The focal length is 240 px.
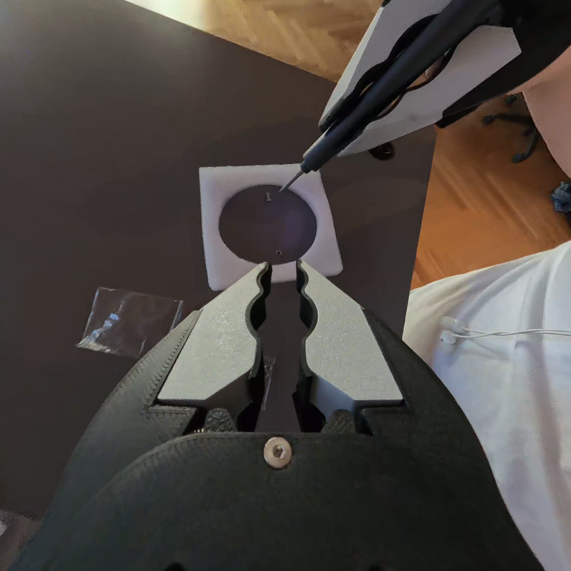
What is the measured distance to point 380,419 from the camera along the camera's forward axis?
5.9 cm

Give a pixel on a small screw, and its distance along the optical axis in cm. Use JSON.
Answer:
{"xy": [268, 196], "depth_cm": 23.8}

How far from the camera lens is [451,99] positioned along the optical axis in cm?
14.0

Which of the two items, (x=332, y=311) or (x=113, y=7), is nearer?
(x=332, y=311)

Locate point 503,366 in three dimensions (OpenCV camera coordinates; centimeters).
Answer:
(15.5, 5.8, 17.1)

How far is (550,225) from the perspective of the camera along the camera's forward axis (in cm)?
173.6

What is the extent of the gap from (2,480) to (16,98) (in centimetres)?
32.7

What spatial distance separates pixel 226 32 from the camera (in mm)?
1844

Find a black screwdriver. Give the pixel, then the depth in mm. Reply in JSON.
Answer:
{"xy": [371, 101], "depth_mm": 150}

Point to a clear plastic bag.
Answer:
[130,321]

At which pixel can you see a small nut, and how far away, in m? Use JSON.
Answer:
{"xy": [278, 252], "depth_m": 0.224}

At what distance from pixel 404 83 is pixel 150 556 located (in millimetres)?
212

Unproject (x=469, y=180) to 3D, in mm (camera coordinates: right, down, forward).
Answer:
(1339, -769, 1747)

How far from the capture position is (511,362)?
167 millimetres

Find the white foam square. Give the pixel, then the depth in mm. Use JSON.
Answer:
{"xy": [327, 216], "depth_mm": 230}

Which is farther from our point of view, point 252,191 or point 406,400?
point 252,191

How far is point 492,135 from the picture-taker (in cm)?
192.9

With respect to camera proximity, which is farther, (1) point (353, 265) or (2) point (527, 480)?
(1) point (353, 265)

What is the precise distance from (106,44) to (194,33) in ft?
0.327

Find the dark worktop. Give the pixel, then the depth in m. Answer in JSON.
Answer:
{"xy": [108, 154], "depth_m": 0.229}

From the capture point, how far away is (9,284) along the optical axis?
7.31 inches

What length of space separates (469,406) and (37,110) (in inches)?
18.14

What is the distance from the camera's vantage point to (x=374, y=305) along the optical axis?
0.729 feet
